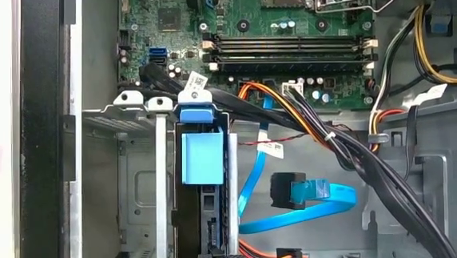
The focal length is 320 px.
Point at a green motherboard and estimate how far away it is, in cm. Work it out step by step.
Pixel: (248, 3)
Edge pixels: (120, 28), (372, 31)
Span in pixels = sqrt((372 - 120)**2 + (31 - 28)**2) = 252 px
Real span ~ 24.5 cm
Depth = focal length * real span / span in pixels = 320 * 24.5 / 252 = 31.1 cm
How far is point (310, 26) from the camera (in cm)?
30.7
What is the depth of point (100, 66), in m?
0.25
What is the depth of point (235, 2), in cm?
30.9
